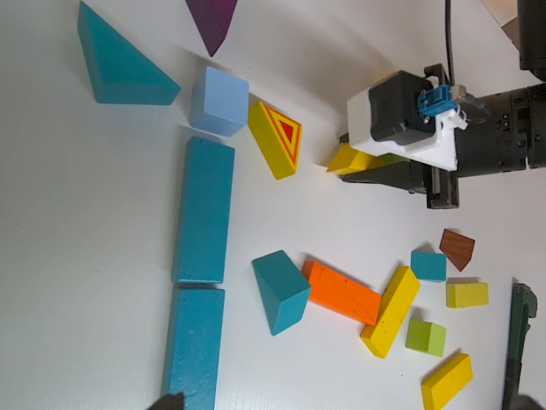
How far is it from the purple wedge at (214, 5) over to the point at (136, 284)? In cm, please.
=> 17.6 centimetres
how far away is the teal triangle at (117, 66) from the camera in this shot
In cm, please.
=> 20.6 centimetres
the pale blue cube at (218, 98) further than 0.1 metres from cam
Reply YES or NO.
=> YES
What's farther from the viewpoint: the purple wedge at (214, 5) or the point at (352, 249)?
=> the point at (352, 249)
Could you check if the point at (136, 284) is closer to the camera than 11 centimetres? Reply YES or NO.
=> NO
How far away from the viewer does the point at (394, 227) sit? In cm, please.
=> 34.2 centimetres
